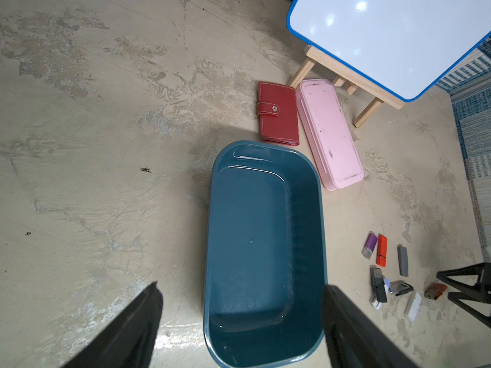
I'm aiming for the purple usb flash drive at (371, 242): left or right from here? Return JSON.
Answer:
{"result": "right"}
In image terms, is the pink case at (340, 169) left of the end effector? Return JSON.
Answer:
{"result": false}
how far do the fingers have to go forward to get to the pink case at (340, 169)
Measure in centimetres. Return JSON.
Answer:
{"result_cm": 28.0}
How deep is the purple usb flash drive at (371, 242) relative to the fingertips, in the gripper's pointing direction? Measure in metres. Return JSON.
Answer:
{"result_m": 0.247}
